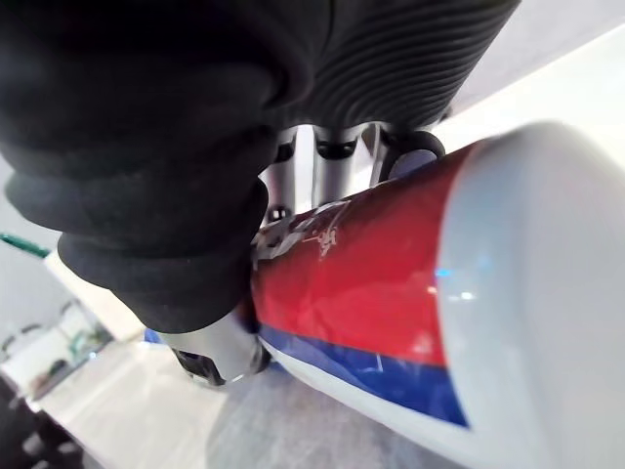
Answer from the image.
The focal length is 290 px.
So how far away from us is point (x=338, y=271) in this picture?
around 0.062 m
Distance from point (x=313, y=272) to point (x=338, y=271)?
around 0.007 m
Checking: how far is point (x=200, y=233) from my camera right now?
around 0.063 m
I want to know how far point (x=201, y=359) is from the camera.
around 0.091 m
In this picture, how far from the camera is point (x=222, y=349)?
around 0.089 m
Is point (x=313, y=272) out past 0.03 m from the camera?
yes
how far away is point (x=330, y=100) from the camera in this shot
around 0.072 m
